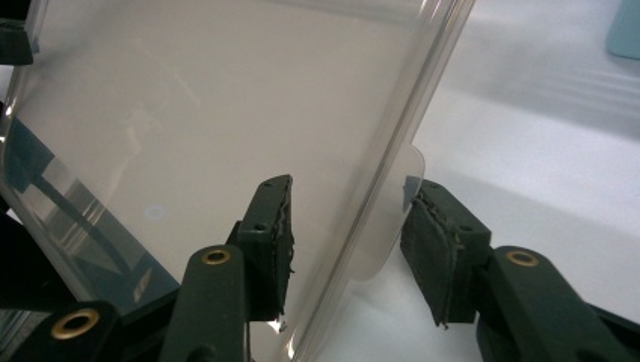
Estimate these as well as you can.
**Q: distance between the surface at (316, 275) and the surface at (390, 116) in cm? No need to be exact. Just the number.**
6

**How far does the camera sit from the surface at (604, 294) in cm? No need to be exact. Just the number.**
9

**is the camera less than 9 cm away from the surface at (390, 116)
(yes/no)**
no

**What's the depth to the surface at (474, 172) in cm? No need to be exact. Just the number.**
12

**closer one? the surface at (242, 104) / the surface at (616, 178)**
surface at (616, 178)

